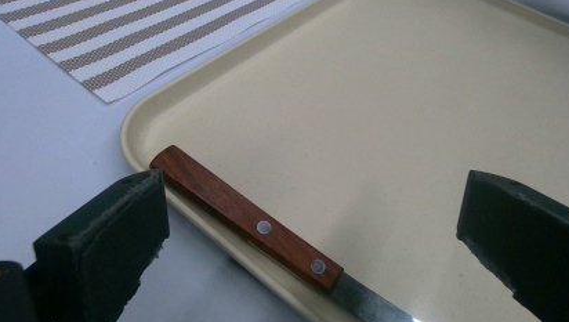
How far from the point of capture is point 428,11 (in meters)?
0.294

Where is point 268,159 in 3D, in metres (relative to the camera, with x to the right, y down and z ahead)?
(-0.009, -0.001, 0.163)

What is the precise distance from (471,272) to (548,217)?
94 mm

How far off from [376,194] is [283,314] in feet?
0.253

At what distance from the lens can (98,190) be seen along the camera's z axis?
0.141m

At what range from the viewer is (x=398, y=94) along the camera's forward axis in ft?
0.693

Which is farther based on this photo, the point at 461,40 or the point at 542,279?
the point at 461,40

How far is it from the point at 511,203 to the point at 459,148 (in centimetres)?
13.1

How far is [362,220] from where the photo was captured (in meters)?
0.150

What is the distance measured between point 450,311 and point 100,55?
0.242 metres

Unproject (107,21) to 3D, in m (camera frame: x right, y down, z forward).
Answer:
(-0.127, -0.100, 0.213)

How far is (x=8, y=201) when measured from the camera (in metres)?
0.132

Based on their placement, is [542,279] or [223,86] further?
[223,86]

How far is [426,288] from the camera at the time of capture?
13.5cm

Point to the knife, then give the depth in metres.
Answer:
(247, 223), 0.129 metres

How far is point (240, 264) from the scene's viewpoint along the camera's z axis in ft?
0.429

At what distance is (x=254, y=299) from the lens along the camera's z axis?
0.406ft
